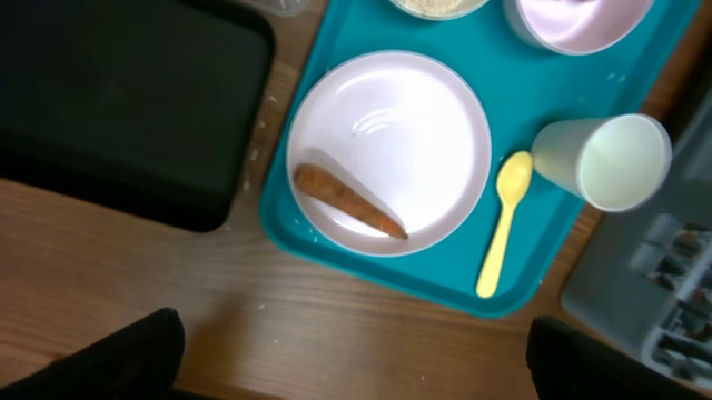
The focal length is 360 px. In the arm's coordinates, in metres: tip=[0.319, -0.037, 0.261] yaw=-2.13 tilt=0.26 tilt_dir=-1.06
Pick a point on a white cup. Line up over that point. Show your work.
White cup: pixel (602, 156)
Where the gripper would land: (323, 178)
Offset right in the image ≈ 0.230 m
Offset up in the image ≈ 0.024 m
Image right, in the arm's axes = (cos(yaw), sin(yaw)) = (cos(-2.13), sin(-2.13)) = (-0.531, -0.848)
Image up, in the arm's axes = (-sin(yaw), cos(yaw)) = (0.848, -0.531)
Move = offset right · image right + offset up · image up = 0.230 · (-0.531, -0.848) + 0.024 · (0.848, -0.531) = (-0.102, -0.208) m
New position = tip + move = (0.319, -0.037) + (-0.102, -0.208) = (0.217, -0.245) m
Distance to move = √((-0.102)² + (-0.208)²) = 0.232 m
Already lined up (within 0.02 m)? 0.232 ≥ 0.02, so no
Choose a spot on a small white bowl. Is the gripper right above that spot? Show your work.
Small white bowl: pixel (572, 27)
Where the gripper would land: (323, 178)
Offset right in the image ≈ 0.229 m
Offset up in the image ≈ 0.136 m
Image right, in the arm's axes = (cos(yaw), sin(yaw)) = (cos(-2.13), sin(-2.13)) = (-0.531, -0.848)
Image up, in the arm's axes = (-sin(yaw), cos(yaw)) = (0.848, -0.531)
Move = offset right · image right + offset up · image up = 0.229 · (-0.531, -0.848) + 0.136 · (0.848, -0.531) = (-0.006, -0.266) m
New position = tip + move = (0.319, -0.037) + (-0.006, -0.266) = (0.313, -0.303) m
Distance to move = √((-0.006)² + (-0.266)²) = 0.266 m
Lined up (within 0.02 m)? 0.266 ≥ 0.02, so no
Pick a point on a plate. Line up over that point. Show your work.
Plate: pixel (392, 128)
Where the gripper would land: (323, 178)
Offset right in the image ≈ 0.065 m
Offset up in the image ≈ 0.043 m
Image right, in the arm's axes = (cos(yaw), sin(yaw)) = (cos(-2.13), sin(-2.13)) = (-0.531, -0.848)
Image up, in the arm's axes = (-sin(yaw), cos(yaw)) = (0.848, -0.531)
Move = offset right · image right + offset up · image up = 0.065 · (-0.531, -0.848) + 0.043 · (0.848, -0.531) = (0.002, -0.078) m
New position = tip + move = (0.319, -0.037) + (0.002, -0.078) = (0.321, -0.115) m
Distance to move = √(0.002² + (-0.078)²) = 0.078 m
Already lined up (within 0.02 m)? 0.078 ≥ 0.02, so no
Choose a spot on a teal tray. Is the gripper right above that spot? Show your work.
Teal tray: pixel (537, 87)
Where the gripper would land: (323, 178)
Offset right in the image ≈ 0.206 m
Offset up in the image ≈ 0.083 m
Image right, in the arm's axes = (cos(yaw), sin(yaw)) = (cos(-2.13), sin(-2.13)) = (-0.531, -0.848)
Image up, in the arm's axes = (-sin(yaw), cos(yaw)) = (0.848, -0.531)
Move = offset right · image right + offset up · image up = 0.206 · (-0.531, -0.848) + 0.083 · (0.848, -0.531) = (-0.039, -0.219) m
New position = tip + move = (0.319, -0.037) + (-0.039, -0.219) = (0.280, -0.256) m
Distance to move = √((-0.039)² + (-0.219)²) = 0.222 m
Lined up (within 0.02 m)? 0.222 ≥ 0.02, so no
